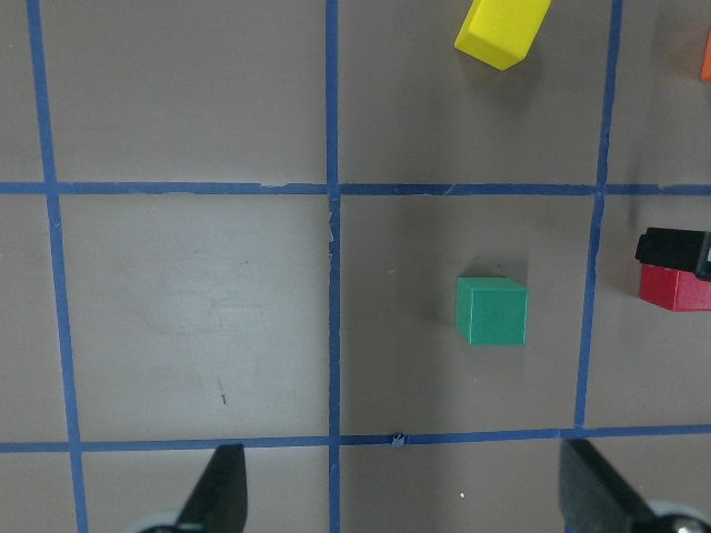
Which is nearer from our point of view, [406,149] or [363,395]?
[406,149]

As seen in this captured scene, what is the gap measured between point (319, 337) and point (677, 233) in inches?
11.62

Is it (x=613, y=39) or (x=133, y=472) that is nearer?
(x=613, y=39)

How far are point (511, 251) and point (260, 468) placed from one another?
311 millimetres

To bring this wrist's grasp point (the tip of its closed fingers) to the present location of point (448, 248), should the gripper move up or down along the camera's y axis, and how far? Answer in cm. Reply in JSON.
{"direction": "up", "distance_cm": 7.6}

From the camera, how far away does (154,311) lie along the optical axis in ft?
1.50

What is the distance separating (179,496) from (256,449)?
0.288ft

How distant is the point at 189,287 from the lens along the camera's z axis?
1.494 feet

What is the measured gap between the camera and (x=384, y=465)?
0.50 m

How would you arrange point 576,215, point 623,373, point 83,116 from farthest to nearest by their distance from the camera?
point 623,373 → point 576,215 → point 83,116

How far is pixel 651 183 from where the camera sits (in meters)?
0.47

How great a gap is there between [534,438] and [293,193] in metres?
0.33

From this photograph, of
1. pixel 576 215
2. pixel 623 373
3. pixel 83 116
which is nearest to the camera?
pixel 83 116

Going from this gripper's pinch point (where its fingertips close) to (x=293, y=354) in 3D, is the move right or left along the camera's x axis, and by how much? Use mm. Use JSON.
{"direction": "left", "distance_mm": 72}

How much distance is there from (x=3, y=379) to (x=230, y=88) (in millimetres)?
328

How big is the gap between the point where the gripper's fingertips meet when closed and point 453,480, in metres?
0.39

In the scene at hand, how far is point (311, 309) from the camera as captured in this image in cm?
46.6

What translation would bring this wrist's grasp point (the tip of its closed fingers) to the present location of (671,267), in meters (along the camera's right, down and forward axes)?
(0.209, -0.059, 0.204)

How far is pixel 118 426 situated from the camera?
47.4cm

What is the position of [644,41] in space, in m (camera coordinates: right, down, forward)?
(0.247, -0.196, 0.443)

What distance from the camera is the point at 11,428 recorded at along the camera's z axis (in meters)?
0.47

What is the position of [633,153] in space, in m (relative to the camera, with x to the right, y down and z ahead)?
(0.246, -0.103, 0.460)

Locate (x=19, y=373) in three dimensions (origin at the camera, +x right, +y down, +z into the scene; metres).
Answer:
(-0.303, 0.094, 0.460)

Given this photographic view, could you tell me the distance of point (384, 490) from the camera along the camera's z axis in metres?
0.50

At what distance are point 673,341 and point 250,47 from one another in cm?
47.2

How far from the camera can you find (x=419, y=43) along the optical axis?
0.43m
